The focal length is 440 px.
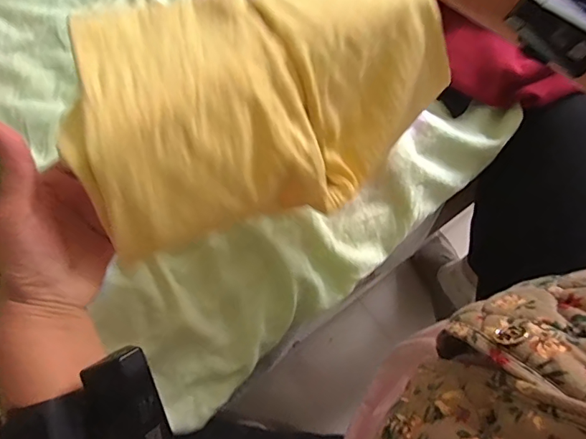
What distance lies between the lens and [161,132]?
264 mm

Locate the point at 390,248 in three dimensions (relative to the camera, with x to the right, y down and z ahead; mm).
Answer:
(114, 33, 523)

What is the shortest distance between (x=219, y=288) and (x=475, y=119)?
36.4 centimetres

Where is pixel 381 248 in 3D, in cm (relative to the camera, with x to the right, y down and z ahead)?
(10.3, 3.3, 52.0)

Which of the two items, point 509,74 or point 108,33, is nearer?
point 108,33

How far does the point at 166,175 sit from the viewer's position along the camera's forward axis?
0.275 metres

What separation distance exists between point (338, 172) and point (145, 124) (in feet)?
0.562

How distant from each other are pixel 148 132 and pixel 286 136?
9.4 cm

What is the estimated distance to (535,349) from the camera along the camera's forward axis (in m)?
0.226

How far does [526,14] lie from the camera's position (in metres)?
0.309

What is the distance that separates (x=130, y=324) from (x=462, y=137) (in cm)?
41.3

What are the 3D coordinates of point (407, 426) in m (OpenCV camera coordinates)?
(0.066, 0.120, 0.263)

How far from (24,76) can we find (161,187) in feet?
1.267

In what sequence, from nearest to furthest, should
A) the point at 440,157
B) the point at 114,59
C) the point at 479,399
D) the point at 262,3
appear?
the point at 479,399 → the point at 114,59 → the point at 262,3 → the point at 440,157

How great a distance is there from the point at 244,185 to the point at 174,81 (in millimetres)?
83

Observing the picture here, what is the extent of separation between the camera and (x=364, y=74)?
0.340 meters

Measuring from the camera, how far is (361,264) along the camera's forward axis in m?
0.497

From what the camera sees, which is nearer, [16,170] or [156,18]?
[16,170]

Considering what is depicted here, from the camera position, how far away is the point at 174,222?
29.7cm

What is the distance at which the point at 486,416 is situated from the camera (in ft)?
0.757

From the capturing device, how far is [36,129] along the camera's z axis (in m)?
0.505

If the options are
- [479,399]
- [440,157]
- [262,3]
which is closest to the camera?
[479,399]

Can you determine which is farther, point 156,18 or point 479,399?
point 156,18
